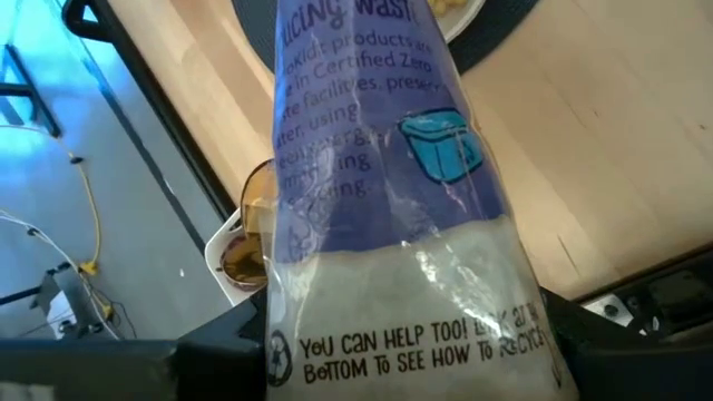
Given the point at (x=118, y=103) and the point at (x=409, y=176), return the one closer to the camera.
the point at (x=409, y=176)

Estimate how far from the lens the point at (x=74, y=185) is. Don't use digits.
one hundred inches

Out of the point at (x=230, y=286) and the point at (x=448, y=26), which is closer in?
the point at (x=448, y=26)

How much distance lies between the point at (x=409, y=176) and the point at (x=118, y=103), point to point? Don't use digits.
one hundred inches

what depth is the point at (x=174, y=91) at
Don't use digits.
twenty inches

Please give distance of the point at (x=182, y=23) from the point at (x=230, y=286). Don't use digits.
fourteen inches

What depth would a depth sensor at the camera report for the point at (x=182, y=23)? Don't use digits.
nineteen inches

